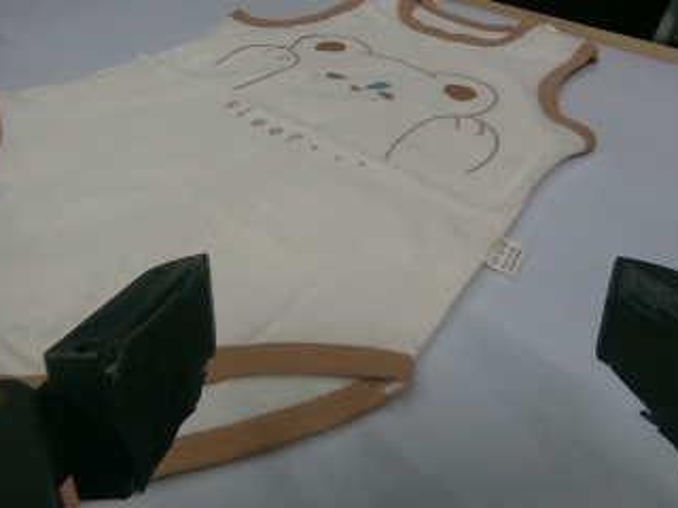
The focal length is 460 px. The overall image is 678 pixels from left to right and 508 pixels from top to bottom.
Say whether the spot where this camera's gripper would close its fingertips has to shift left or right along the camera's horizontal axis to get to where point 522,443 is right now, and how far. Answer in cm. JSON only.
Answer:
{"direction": "right", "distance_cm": 4.2}

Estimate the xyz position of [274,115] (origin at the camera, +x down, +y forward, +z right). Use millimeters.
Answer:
(-81, 271, -37)

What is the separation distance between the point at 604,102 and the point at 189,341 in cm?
30.5

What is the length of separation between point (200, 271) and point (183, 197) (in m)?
0.139

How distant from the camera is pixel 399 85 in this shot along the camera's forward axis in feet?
0.976

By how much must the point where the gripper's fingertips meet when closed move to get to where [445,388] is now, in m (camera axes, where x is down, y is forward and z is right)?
(0.036, 0.037, 0.021)

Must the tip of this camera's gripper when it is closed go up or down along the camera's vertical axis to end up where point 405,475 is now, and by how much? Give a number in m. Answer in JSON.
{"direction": "down", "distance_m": 0.055}

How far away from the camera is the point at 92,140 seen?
0.829 feet

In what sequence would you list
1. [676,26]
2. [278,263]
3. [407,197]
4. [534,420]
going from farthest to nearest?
[676,26], [407,197], [278,263], [534,420]

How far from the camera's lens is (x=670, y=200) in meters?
0.218

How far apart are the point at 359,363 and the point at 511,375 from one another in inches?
2.04

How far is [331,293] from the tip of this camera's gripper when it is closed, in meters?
0.065

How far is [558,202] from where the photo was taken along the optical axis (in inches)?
8.48

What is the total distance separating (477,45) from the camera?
347mm

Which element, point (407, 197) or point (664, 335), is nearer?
point (664, 335)

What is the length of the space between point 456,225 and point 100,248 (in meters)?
0.151

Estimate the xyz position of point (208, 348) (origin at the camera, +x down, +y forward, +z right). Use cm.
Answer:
(1.8, 9.0, -2.5)

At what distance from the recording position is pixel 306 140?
25.0 cm

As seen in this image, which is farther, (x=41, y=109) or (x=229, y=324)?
(x=41, y=109)

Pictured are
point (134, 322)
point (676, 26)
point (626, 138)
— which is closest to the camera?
point (134, 322)

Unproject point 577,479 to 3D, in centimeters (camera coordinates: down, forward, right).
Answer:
(6.5, 12.9, 6.9)

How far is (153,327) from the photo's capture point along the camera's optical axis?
0.071 meters

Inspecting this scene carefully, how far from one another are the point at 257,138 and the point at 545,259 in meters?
0.160

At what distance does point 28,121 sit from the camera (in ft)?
0.883

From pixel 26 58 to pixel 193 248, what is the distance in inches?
9.90

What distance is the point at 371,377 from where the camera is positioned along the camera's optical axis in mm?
149
